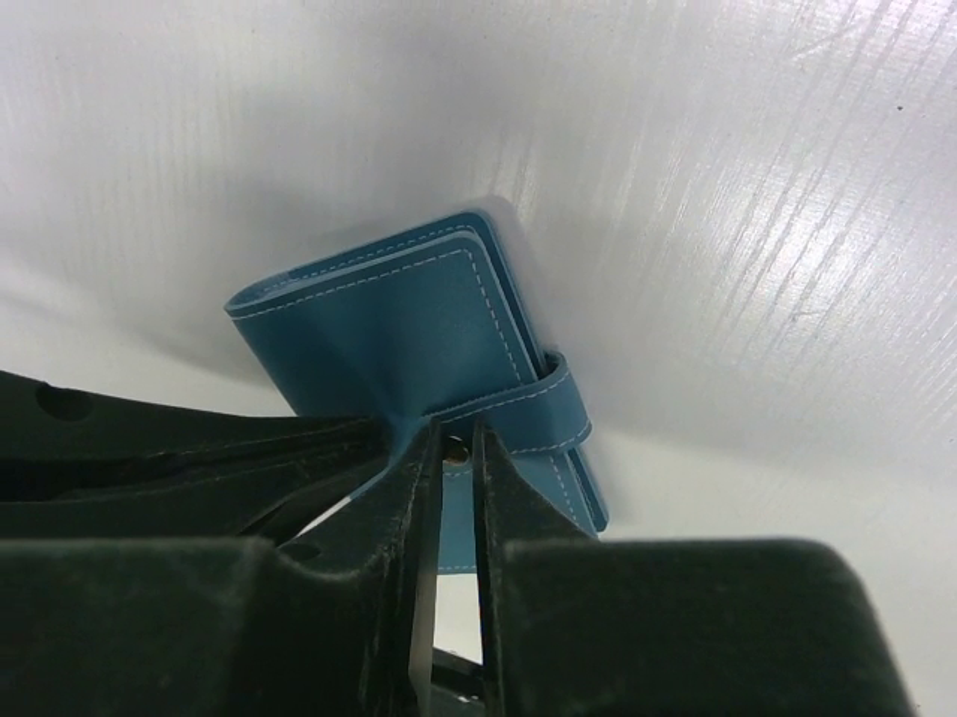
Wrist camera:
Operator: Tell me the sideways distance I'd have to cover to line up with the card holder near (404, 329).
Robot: That's 13 mm to the left.
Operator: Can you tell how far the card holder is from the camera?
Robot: It's roughly 143 mm from the lens.
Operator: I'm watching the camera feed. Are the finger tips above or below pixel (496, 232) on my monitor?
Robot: In the photo, the finger tips are below pixel (496, 232).
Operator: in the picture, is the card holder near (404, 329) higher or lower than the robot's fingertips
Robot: The card holder near (404, 329) is higher in the picture.
